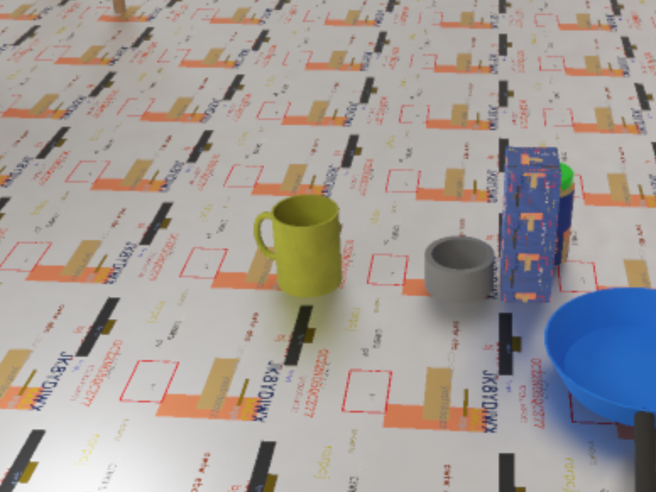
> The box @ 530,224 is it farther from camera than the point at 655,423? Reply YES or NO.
YES
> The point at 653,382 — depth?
around 1.131 m
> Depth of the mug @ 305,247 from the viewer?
around 1.285 m
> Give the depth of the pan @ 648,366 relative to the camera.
around 1.158 m
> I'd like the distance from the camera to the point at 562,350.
around 1.179 m
